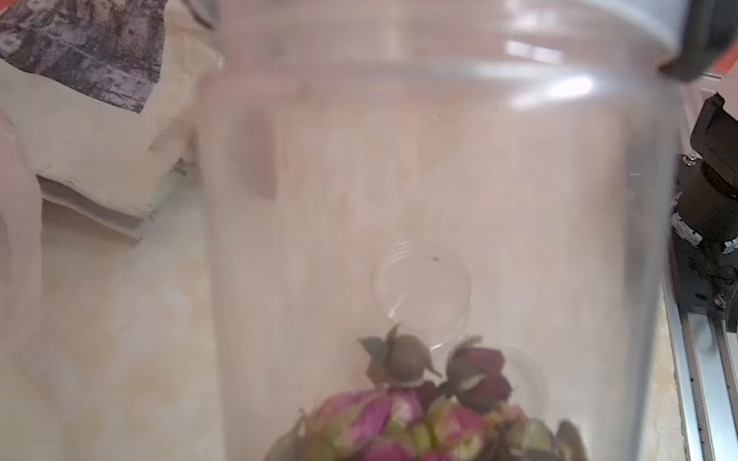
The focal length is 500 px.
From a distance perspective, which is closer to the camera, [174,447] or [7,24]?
[174,447]

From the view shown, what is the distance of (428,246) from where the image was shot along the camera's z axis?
5.2cm

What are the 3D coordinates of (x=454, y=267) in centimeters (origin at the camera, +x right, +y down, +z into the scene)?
(0.9, 0.4, 5.1)

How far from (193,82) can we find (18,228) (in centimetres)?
29.6

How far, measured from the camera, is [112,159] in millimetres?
436

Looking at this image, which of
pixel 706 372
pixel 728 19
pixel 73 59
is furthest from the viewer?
pixel 73 59

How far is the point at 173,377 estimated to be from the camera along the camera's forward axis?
374mm

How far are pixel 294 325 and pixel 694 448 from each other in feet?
1.299

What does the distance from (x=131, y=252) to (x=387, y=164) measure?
43.5cm

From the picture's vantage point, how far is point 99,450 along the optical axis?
0.345 meters

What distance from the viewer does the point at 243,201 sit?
0.069 metres

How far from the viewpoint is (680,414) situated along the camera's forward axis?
0.359 metres

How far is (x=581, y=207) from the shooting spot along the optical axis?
49mm

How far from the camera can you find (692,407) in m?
0.360

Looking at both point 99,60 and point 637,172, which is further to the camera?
point 99,60

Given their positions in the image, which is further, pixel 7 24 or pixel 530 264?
pixel 7 24

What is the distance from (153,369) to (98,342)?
4.7cm

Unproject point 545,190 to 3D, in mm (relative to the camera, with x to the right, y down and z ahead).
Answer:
(18, -4, 48)

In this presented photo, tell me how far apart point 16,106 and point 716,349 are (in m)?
0.608

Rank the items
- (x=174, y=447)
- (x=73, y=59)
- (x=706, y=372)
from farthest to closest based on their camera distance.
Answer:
1. (x=73, y=59)
2. (x=706, y=372)
3. (x=174, y=447)

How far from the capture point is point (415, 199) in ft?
0.166

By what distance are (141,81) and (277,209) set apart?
479mm

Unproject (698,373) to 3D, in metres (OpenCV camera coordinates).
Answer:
(0.267, 0.108, 0.376)
